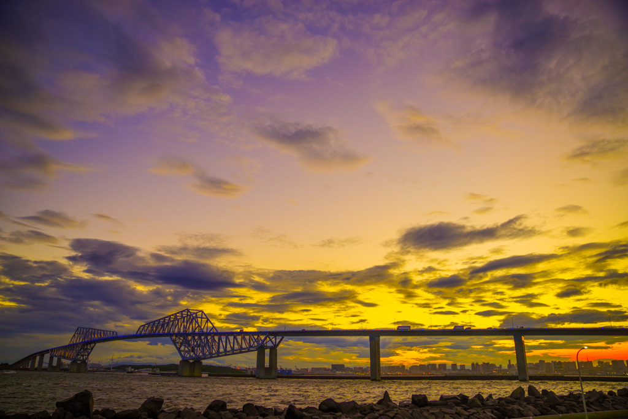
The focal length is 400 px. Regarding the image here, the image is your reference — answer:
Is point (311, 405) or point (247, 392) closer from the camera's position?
point (311, 405)

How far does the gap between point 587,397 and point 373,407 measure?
104 feet

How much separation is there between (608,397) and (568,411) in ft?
49.5

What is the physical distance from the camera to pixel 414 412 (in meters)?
35.1

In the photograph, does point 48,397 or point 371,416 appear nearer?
point 371,416

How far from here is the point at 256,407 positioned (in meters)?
39.2

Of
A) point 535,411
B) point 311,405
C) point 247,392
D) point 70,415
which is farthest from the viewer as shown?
point 247,392

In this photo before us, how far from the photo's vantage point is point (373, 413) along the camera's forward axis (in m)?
35.8

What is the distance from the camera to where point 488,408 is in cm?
4091

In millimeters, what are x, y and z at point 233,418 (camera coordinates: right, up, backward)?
(-7034, -18353, -34719)

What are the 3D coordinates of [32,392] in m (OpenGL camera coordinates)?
(-47.34, -30.82, -66.50)

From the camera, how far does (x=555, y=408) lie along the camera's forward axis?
1725 inches

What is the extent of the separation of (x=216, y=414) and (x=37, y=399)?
35889 millimetres

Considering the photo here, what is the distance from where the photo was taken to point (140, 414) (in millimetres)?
32906

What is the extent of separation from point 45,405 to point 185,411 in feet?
80.9

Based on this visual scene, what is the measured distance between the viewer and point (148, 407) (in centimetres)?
3412

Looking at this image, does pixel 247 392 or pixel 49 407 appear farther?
pixel 247 392

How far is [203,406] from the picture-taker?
48.8 m

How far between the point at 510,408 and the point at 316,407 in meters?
22.6

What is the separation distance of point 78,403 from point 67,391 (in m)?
49.9

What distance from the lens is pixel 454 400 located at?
44906 mm

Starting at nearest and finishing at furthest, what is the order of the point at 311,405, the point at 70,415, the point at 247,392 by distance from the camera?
the point at 70,415, the point at 311,405, the point at 247,392

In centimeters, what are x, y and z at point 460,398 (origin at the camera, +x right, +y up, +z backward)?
(1707, -2208, -4609)
